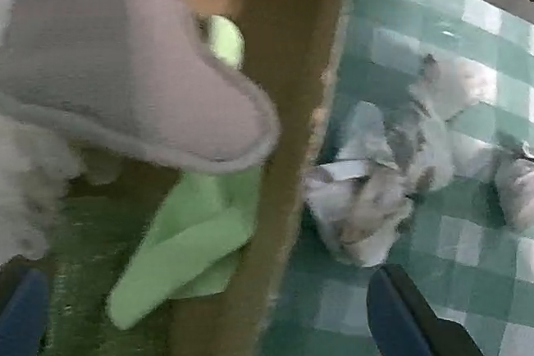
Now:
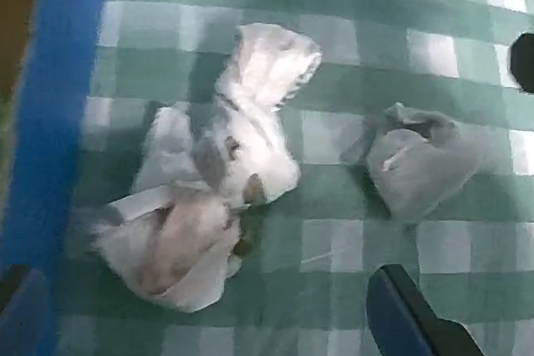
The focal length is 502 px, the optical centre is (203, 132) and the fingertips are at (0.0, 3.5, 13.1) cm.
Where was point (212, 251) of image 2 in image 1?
[389, 221]
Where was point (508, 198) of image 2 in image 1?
out of view
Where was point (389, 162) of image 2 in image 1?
[518, 181]
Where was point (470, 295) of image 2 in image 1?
out of view
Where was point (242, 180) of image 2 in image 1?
[421, 169]
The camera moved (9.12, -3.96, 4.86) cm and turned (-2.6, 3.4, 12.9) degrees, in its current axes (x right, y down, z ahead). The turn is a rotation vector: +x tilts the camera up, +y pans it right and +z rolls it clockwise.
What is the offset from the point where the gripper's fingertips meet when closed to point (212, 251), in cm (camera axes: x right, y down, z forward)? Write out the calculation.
Same point in image 1: (389, 221)
Lens distortion: too large to triangulate
Estimated depth ~ 22.3 cm
Right of the camera = (x - centre x) * depth / focal length = (212 - 203) * 22.3 / 502 = 0.4 cm
Down from the camera = (y - centre y) * depth / focal length = (251 - 132) * 22.3 / 502 = 5.3 cm
Offset = (right, down, depth) - fingertips = (0.4, 5.3, 22.3) - (0.0, 3.5, 13.1) = (0.4, 1.8, 9.2) cm
If I closed now, would that point be between the fingertips? no
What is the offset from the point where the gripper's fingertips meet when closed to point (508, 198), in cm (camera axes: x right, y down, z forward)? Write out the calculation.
Same point in image 1: out of view, so can't triangulate
Estimated depth ~ 26.5 cm
Right of the camera ~ 18.7 cm
Down from the camera ~ 4.0 cm
Offset = (right, down, depth) - fingertips = (18.7, 4.0, 26.5) - (0.0, 3.5, 13.1) = (18.7, 0.5, 13.4) cm
If I closed now, would that point be between the fingertips? no
